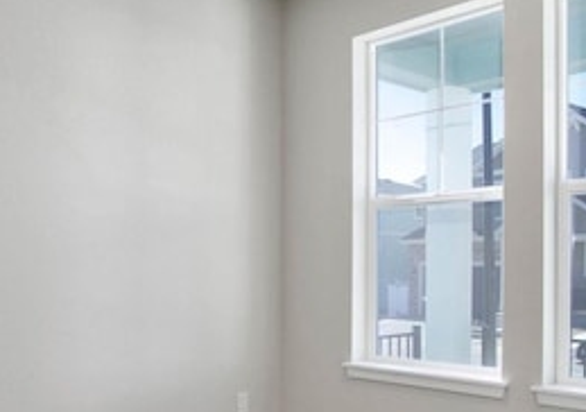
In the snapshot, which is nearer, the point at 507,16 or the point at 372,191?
the point at 507,16

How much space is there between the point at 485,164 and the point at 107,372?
6.75 ft

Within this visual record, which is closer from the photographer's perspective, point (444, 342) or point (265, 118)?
point (444, 342)

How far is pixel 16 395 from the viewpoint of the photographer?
125 inches

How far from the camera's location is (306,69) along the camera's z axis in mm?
4407

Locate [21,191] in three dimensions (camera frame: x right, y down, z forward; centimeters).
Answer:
(-122, -6, 327)

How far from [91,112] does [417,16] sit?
1.65 metres

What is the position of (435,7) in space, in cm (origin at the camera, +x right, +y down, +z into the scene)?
(66, -91, 380)

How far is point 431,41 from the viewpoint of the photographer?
3.96 metres

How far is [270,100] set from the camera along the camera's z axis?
176 inches

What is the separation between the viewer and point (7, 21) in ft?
10.9

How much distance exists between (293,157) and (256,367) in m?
1.24

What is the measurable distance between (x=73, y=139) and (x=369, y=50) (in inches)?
66.0

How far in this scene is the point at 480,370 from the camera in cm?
356

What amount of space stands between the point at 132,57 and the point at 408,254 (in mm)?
1723

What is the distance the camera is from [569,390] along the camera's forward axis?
10.4 ft

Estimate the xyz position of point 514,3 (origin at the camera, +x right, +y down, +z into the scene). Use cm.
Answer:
(94, -85, 350)

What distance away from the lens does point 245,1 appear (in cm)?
437

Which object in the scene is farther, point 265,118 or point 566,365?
point 265,118

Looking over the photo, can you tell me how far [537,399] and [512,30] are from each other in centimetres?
160

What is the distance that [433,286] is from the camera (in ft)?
12.6
